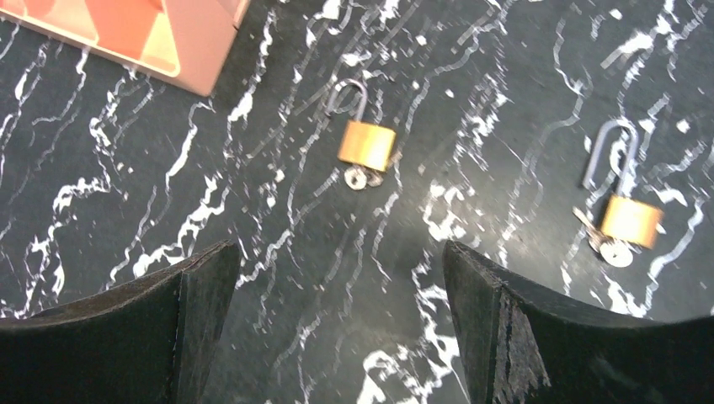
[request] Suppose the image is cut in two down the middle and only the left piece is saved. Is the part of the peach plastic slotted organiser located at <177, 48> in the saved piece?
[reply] Yes.
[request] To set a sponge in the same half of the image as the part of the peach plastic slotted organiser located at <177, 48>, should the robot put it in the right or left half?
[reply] Left.
